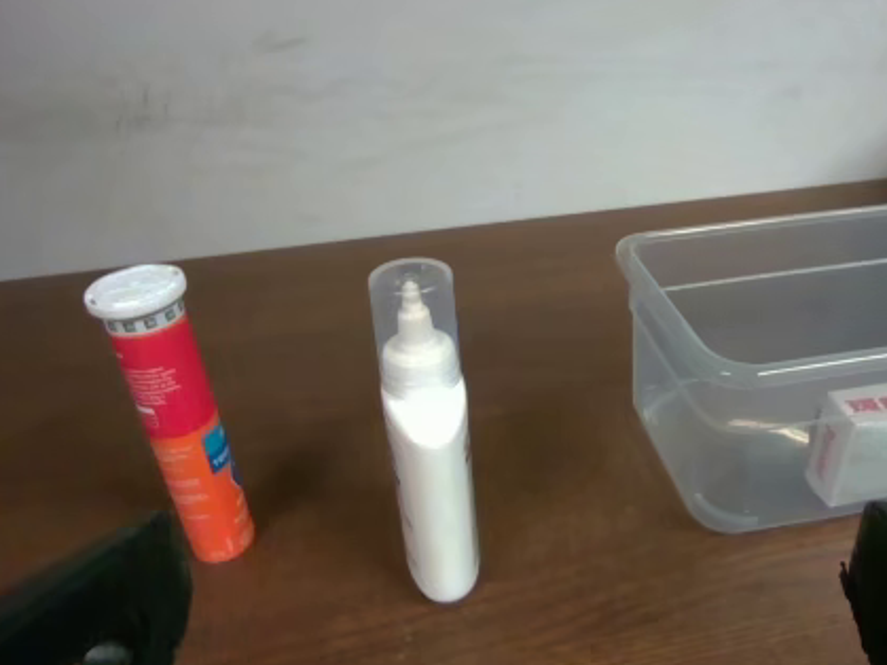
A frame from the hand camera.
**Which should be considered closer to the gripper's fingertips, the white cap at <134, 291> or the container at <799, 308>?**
the white cap

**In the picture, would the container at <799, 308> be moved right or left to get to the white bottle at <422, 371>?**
left

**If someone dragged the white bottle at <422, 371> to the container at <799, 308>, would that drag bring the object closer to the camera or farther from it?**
farther

